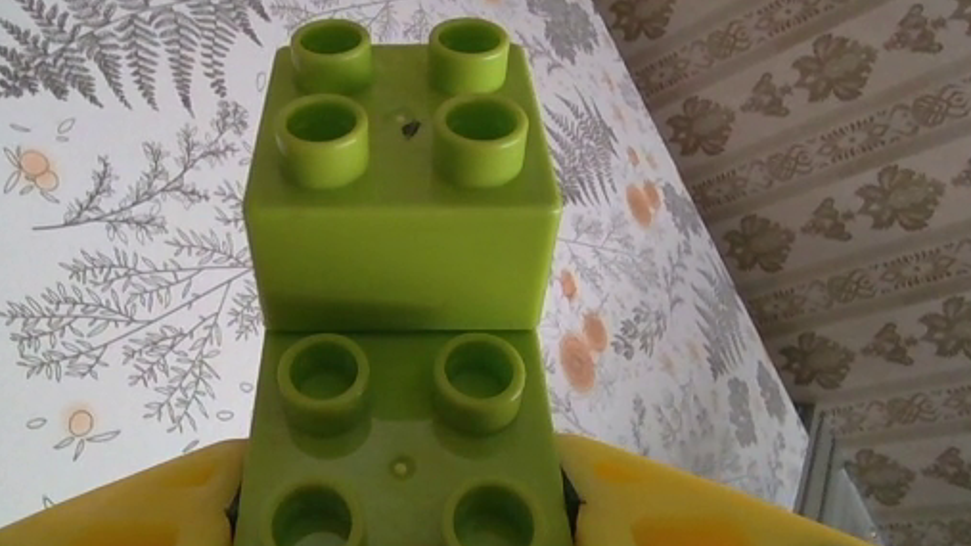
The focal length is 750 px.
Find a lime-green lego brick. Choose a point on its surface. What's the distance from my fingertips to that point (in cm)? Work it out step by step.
Where the fingertips would meet: pixel (400, 477), depth ≈ 9.4 cm
Lime-green lego brick: pixel (393, 453), depth ≈ 7.5 cm
Ahead = object depth - fingertip depth = 7.5 - 9.4 = -1.9 cm
Right of the fingertips ≈ -0.1 cm
Down from the fingertips ≈ -0.9 cm
Distance = √(ahead² + right² + down²) = √((-1.9)² + (-0.1)² + (-0.9)²) = 2.1 cm
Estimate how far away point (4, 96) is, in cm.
27.3
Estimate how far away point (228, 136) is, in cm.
34.4
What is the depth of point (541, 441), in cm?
7.6
